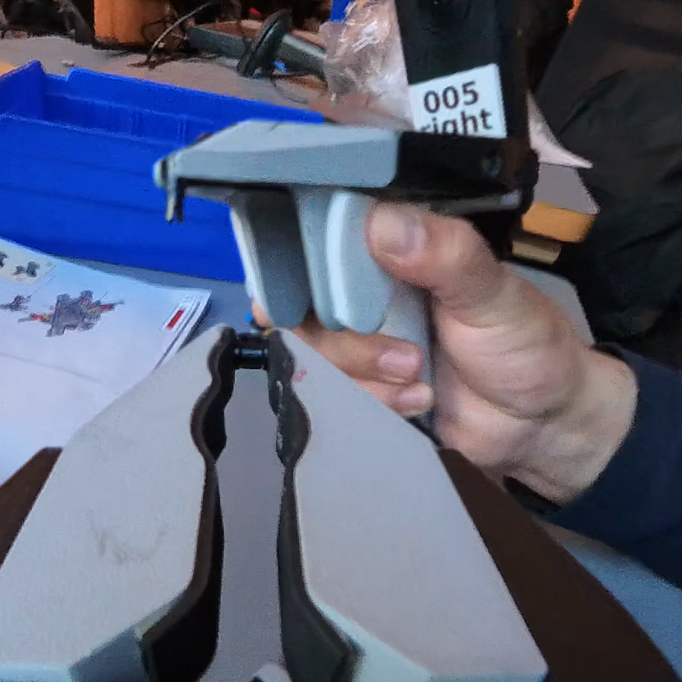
Q1. Which one is closer to the lens, the blue plastic bin at (80, 156) or the point at (133, 447), in this image?
A1. point at (133, 447)

Q2. Which has the larger distance to the camera, the point at (335, 677) or the point at (526, 429)?
A2. point at (526, 429)

Q3. Give me the depth of the point at (241, 409). [millimetres]
A3. 347

